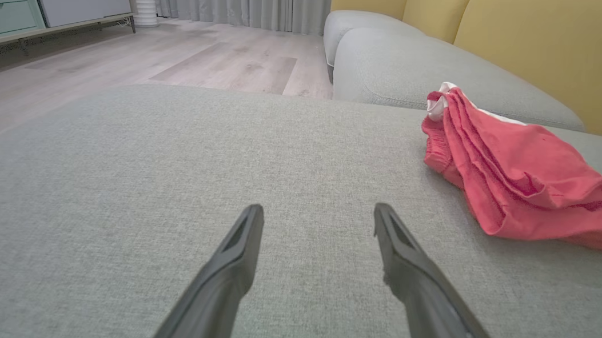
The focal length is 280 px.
Question: Tell me which of the point at (194, 17) and the point at (110, 275) sits nearer to the lens.
Answer: Comparing the point at (194, 17) with the point at (110, 275), the nearer to the camera is the point at (110, 275).

Question: How far does the camera sit from the point at (549, 72)?
Answer: The point at (549, 72) is at a depth of 80 centimeters.

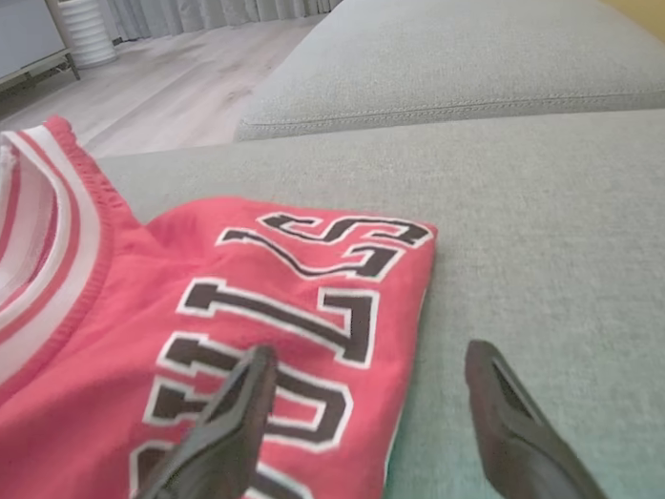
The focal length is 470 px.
Question: Tell me which of the point at (268, 363) and the point at (392, 411) sits nearer to the lens.
Answer: Comparing the point at (268, 363) with the point at (392, 411), the nearer to the camera is the point at (268, 363).

Question: How far does the camera sit from the point at (556, 276)?
Answer: The point at (556, 276) is at a depth of 18 centimeters.

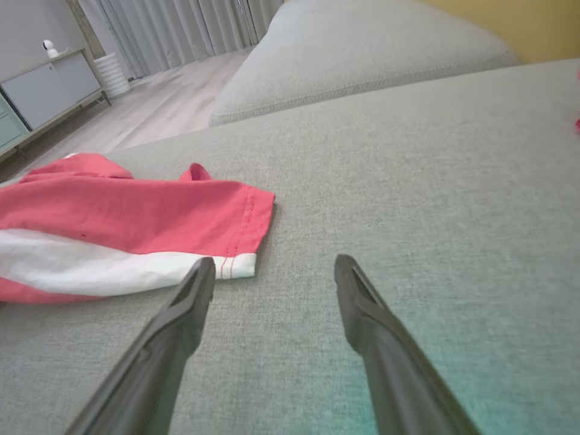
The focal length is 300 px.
Question: Tell me which of the point at (358, 34) and the point at (270, 283) sits nearer to the lens.
Answer: Comparing the point at (358, 34) with the point at (270, 283), the nearer to the camera is the point at (270, 283).

Question: How far does the camera sit from the point at (74, 97)?
Answer: The point at (74, 97) is at a depth of 232 centimeters.

